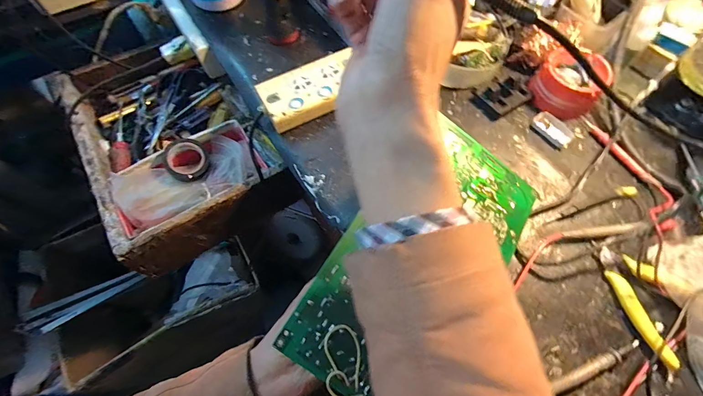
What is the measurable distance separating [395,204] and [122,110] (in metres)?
0.603

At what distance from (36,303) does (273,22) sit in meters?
0.940

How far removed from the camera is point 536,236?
381 millimetres

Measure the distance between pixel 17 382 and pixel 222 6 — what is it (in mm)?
968

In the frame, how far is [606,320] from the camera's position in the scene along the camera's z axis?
339mm

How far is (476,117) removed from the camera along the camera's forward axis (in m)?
0.455

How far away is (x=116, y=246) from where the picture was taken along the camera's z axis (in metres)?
0.440

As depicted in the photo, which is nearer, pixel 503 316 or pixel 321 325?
pixel 503 316

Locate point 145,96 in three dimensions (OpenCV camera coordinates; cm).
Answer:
(-38.2, -18.7, 62.6)

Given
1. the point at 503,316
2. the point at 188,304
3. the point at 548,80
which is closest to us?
the point at 503,316

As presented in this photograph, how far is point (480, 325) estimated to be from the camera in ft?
0.530

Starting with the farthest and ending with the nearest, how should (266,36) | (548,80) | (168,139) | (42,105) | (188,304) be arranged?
(188,304), (42,105), (168,139), (266,36), (548,80)

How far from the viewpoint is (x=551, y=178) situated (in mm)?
413

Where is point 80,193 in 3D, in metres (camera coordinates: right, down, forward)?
(-0.731, -0.012, 0.908)

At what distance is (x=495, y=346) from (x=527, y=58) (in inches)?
18.05

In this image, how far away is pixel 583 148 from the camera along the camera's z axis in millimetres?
435

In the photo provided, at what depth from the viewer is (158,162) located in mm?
526

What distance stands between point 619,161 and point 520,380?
1.262 ft

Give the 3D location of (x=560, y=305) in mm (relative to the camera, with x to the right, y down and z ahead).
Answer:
(215, 110, 347)

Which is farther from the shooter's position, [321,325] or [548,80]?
[548,80]

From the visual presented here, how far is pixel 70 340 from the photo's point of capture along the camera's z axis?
85.7 cm

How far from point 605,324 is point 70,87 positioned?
0.855m

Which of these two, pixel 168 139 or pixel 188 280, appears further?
pixel 188 280
